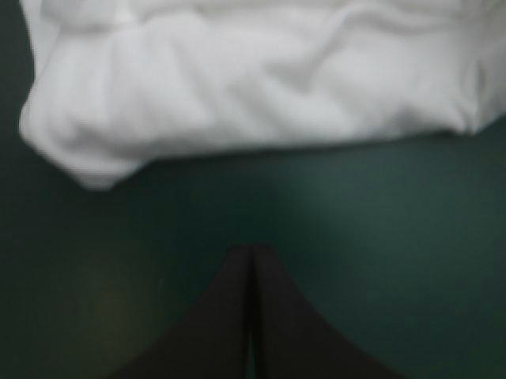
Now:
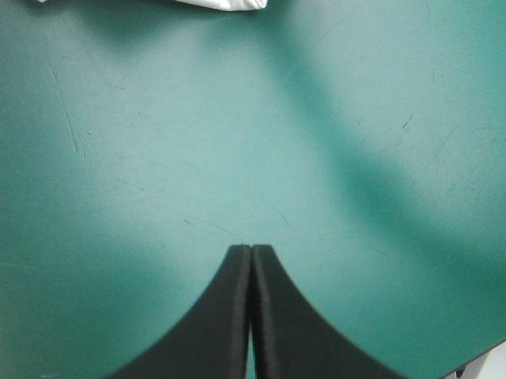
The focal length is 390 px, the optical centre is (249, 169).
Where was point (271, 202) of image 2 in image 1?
out of view
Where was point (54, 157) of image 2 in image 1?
out of view
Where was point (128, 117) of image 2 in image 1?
hidden
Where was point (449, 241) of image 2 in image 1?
out of view
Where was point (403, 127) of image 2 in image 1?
out of view
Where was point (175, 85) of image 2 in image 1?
hidden
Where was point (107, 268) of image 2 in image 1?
out of view
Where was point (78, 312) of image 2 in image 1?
out of view
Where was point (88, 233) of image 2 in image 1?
out of view
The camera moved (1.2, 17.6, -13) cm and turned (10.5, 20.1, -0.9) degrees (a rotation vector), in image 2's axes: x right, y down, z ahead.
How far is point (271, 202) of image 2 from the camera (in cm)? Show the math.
Match in image 1: out of view, so can't triangulate
Estimated depth ≈ 32.9 cm
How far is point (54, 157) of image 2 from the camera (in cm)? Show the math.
Match in image 1: out of view, so can't triangulate
Estimated depth ≈ 28.6 cm
